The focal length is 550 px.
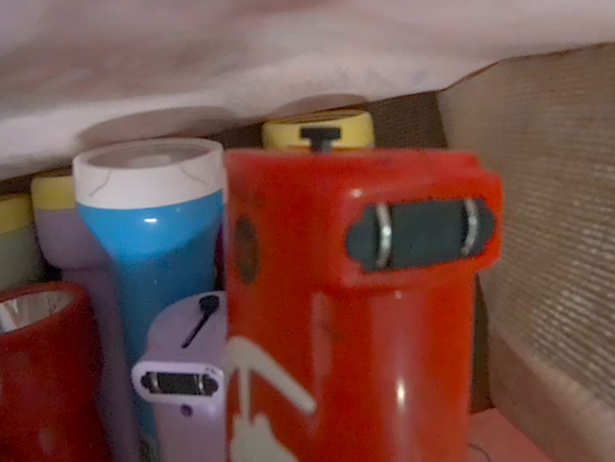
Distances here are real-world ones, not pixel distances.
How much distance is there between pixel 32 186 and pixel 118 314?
0.06 meters

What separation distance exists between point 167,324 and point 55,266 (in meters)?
0.07

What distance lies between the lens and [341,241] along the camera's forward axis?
0.173ft

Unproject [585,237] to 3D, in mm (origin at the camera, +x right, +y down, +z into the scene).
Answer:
(70, 1, 134)

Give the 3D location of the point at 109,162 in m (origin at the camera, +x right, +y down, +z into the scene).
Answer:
(-0.060, -0.020, 0.172)

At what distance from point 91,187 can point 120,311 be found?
0.05 metres

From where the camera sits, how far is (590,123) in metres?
0.13

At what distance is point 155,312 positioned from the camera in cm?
18.7

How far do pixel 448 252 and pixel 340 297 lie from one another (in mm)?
12

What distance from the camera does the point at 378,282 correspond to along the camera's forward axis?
0.05 m

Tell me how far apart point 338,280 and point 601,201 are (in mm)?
102

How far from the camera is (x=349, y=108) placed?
0.22 meters

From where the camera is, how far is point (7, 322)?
203 mm

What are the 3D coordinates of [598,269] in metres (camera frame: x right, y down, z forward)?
(0.070, 0.008, 0.128)

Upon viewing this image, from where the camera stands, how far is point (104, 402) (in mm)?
221

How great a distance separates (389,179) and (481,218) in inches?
0.47

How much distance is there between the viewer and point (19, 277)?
21.1 cm

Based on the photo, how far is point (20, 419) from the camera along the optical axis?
7.18 inches
